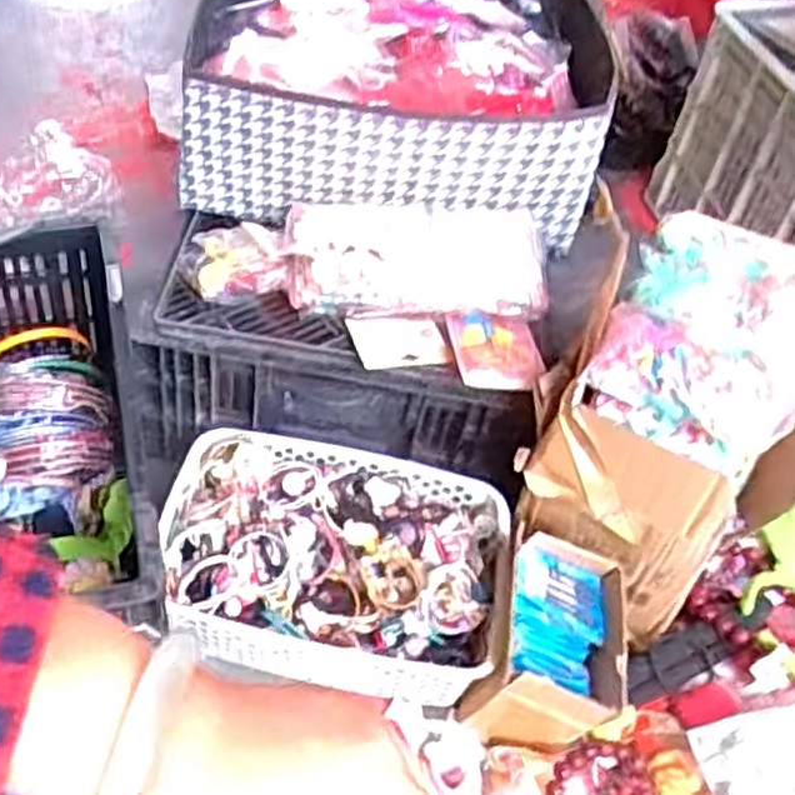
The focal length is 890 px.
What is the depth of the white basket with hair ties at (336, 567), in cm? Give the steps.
Endpoints: (159, 526), (506, 595)
True size ≈ 31.4 cm
Size in the image = √((506 - 159)² + (595 - 526)²) = 354 px
Distance from the camera = focal length × true size / size in the image = 890 × 31.4 / 354 = 78.9 cm
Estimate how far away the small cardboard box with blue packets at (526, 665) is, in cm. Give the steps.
Endpoints: (540, 533), (540, 750)
True size ≈ 17.9 cm
Size in the image = 750 - 533 = 217 px
Distance from the camera = focal length × true size / size in the image = 890 × 17.9 / 217 = 73.4 cm
